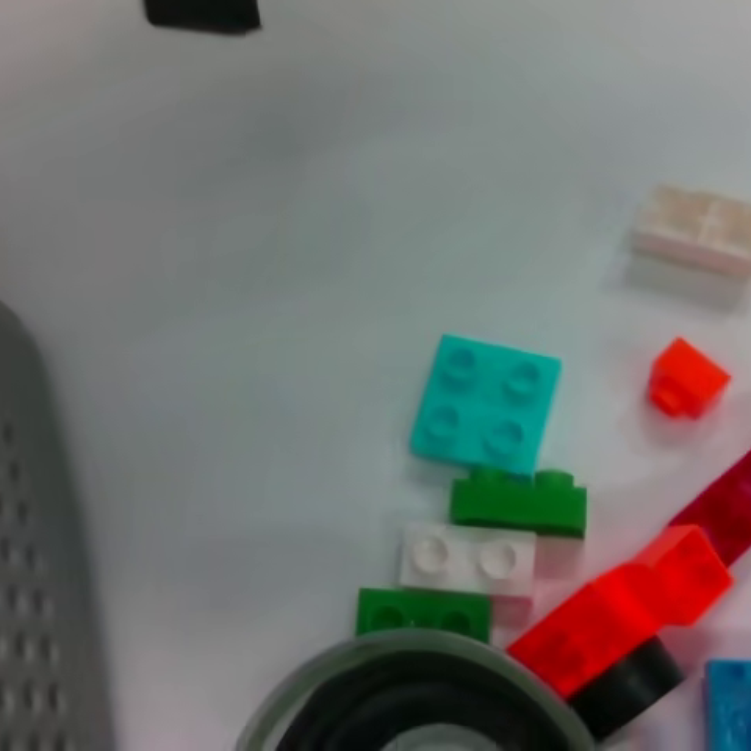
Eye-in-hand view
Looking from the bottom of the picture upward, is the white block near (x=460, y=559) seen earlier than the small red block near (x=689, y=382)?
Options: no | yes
yes
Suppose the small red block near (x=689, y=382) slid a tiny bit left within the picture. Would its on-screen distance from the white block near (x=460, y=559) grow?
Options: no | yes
no
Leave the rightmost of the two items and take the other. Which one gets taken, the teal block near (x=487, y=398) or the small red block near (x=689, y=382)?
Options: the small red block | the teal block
the teal block
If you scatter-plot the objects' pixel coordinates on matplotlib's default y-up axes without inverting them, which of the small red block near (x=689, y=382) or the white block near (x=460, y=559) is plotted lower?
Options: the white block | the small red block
the small red block
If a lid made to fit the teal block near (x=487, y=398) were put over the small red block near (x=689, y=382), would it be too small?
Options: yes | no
no
